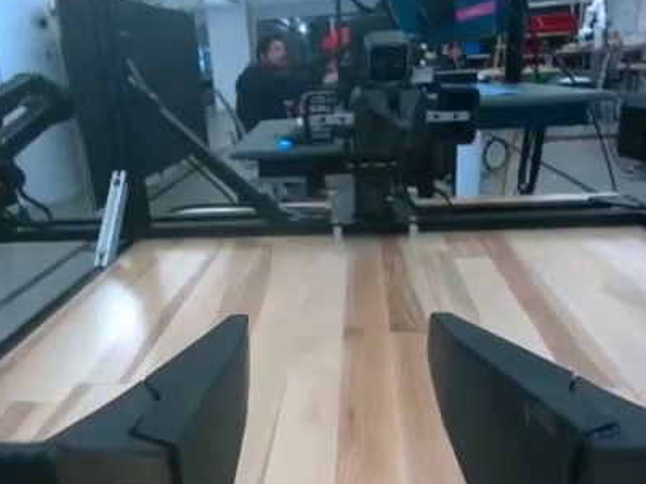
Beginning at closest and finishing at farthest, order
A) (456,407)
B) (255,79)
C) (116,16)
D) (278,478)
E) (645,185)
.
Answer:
(456,407)
(278,478)
(116,16)
(255,79)
(645,185)

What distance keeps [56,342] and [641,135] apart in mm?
4660

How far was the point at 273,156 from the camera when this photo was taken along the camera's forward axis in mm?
1080

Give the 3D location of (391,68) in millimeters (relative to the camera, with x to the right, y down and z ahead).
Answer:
(72, -184, 556)

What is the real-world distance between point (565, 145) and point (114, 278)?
4739 millimetres

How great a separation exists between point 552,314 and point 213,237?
0.463m

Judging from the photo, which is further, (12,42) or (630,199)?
(12,42)

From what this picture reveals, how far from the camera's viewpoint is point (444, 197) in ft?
2.733

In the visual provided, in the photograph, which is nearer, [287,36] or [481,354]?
[481,354]

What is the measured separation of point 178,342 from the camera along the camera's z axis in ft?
1.568

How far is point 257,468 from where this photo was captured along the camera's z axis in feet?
1.064

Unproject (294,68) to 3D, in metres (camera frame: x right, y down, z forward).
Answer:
(-0.157, -0.919, 2.744)

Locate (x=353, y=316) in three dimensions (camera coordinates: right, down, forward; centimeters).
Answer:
(2.9, 7.3, 51.5)

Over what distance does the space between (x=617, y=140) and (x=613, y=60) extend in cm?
63.2

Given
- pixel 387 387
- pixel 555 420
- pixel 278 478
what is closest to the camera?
pixel 555 420

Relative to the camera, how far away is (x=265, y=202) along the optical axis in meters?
0.758

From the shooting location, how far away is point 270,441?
13.70 inches

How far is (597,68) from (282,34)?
2.720 meters

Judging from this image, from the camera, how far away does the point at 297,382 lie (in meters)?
0.412

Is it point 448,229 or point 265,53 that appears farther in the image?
point 265,53

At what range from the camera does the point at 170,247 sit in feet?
2.398

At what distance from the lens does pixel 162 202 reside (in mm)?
864

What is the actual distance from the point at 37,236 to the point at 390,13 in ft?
2.040
